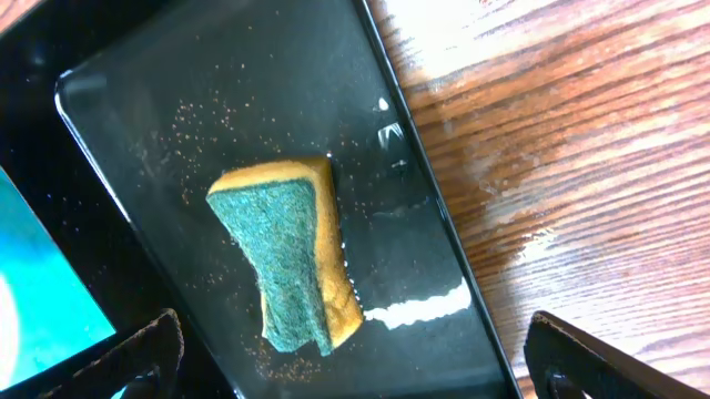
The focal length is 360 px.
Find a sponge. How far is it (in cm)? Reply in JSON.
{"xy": [270, 198], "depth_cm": 15.3}
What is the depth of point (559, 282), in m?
0.170
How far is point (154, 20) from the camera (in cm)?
16.5
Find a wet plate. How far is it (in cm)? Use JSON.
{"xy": [240, 84], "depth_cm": 16.9}
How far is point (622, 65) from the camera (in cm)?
13.5
